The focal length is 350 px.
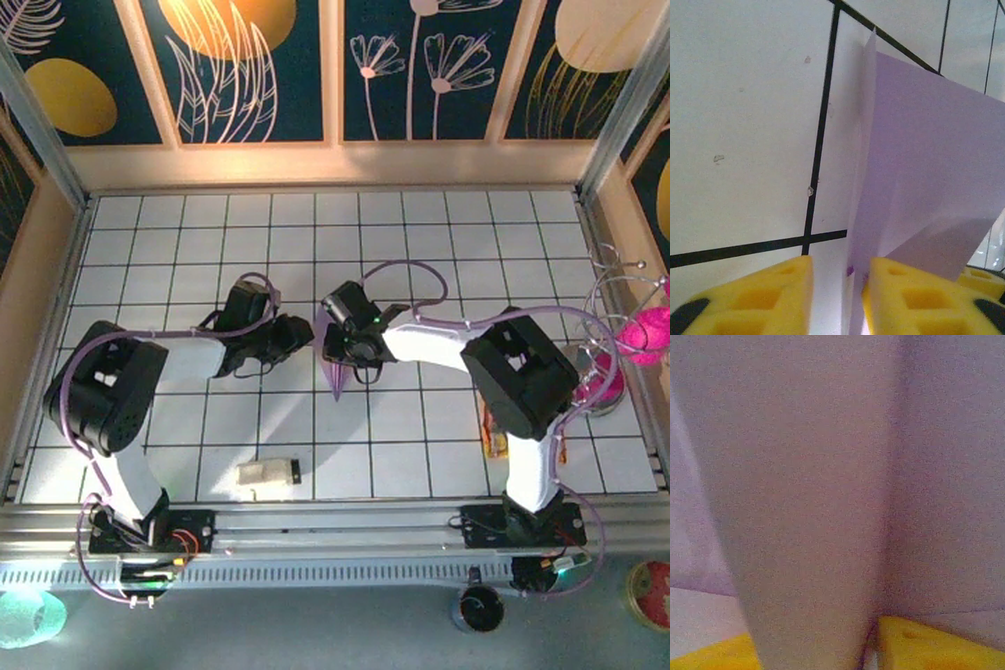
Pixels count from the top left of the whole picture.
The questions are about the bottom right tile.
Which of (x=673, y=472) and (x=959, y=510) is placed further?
(x=673, y=472)

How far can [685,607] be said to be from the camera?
11.9 centimetres

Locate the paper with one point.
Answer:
[812, 486]

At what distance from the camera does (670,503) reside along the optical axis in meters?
0.116

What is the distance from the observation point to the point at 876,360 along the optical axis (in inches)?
3.36

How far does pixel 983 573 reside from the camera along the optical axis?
0.276ft

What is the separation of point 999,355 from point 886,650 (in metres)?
0.069

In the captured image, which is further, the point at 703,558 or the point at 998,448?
the point at 703,558

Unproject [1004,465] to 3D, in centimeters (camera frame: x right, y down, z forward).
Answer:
(3.7, -0.8, 8.0)

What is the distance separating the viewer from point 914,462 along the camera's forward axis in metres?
0.086

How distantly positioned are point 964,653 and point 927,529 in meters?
0.029

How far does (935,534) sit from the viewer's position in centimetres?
8.7

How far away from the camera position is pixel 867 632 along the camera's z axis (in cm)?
9.2

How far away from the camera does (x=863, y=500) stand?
91 mm

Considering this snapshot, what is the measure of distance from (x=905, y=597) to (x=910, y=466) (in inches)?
1.32

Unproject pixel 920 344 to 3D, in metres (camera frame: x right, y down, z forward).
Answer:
(0.019, -0.037, 0.083)

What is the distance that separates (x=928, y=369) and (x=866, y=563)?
49 mm

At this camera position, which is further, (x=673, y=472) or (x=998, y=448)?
(x=673, y=472)
